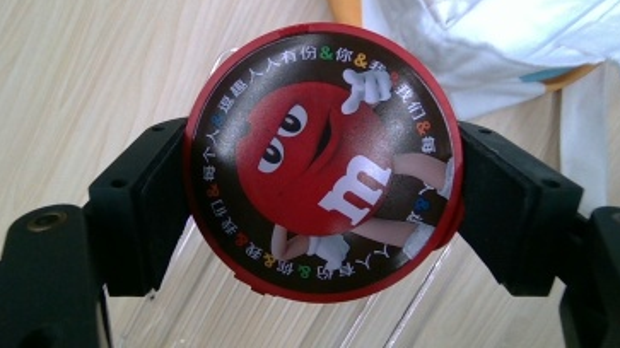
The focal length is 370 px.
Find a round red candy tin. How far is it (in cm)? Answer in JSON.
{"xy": [321, 147], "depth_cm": 7.6}
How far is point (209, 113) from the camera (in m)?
0.080
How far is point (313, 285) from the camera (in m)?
0.079
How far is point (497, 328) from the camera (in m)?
0.251
